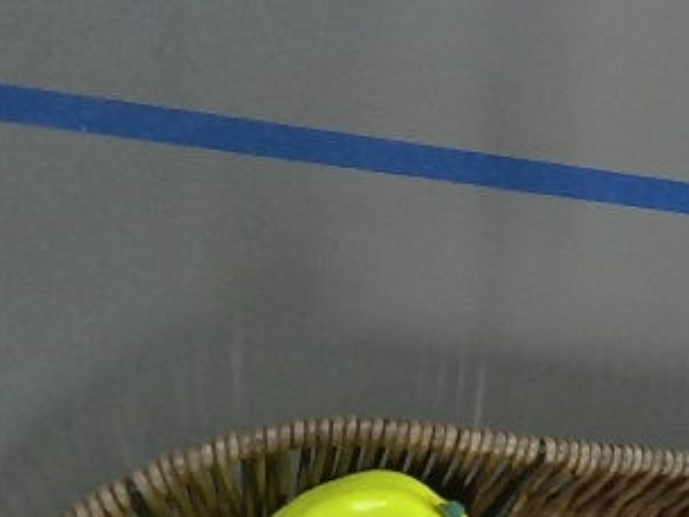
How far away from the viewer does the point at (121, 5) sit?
292 millimeters
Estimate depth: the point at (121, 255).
290 millimeters
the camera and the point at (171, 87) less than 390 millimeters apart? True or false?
True
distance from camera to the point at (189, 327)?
294 millimeters
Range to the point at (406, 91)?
310 millimeters
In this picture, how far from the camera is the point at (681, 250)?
329 millimeters
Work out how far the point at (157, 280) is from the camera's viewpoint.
292 millimeters
